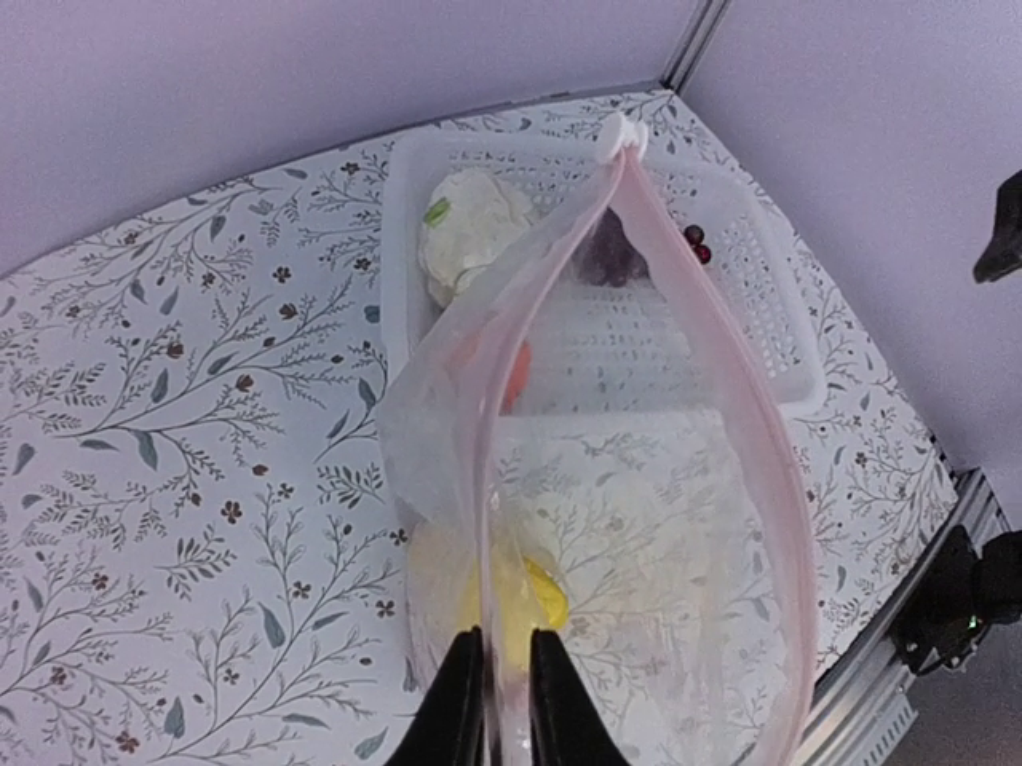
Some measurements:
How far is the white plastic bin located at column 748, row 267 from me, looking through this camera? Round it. The z-distance from the camera to the white plastic bin located at column 748, row 267 is 45 centimetres.
